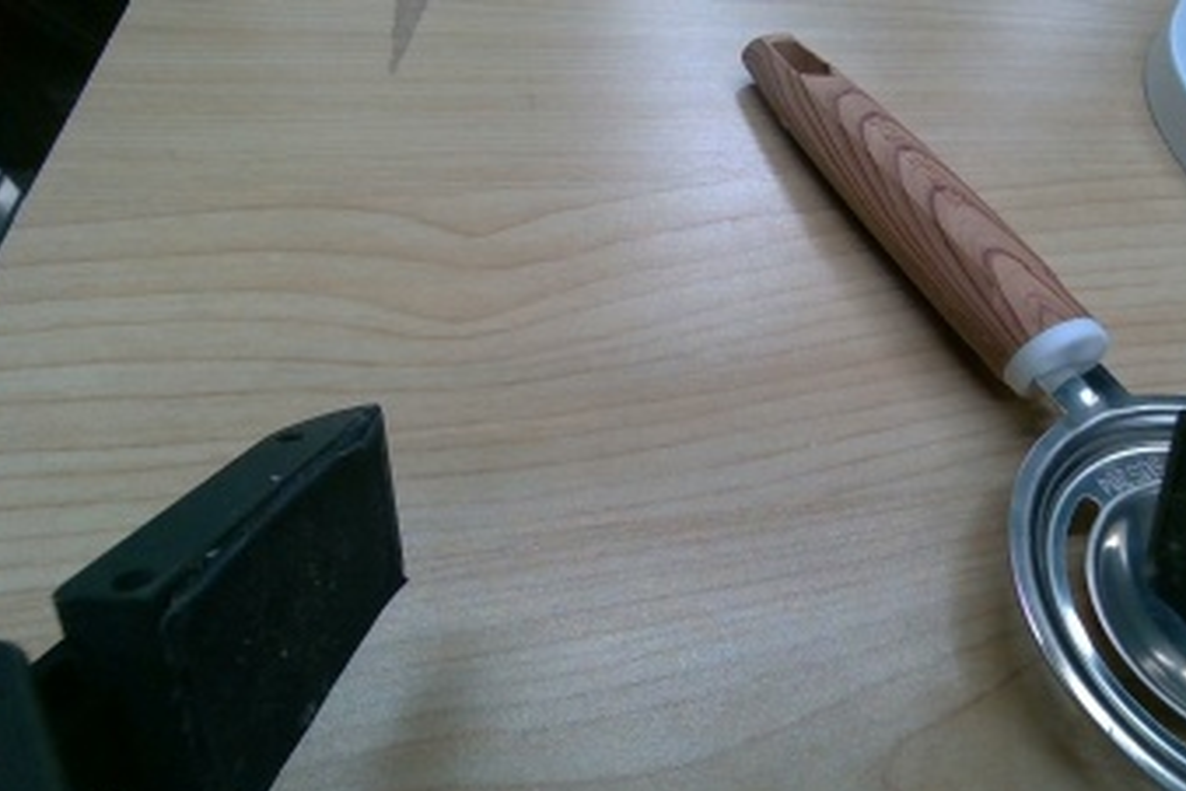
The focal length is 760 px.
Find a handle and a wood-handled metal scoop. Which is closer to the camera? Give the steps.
Handle: at (977, 271), depth ~ 13.8 cm
Wood-handled metal scoop: at (1170, 701), depth ~ 10.3 cm
Depths: 10.3 < 13.8
Closer to the camera: wood-handled metal scoop
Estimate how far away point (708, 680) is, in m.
0.11
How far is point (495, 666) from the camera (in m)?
0.11
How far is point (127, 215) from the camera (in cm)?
15.6
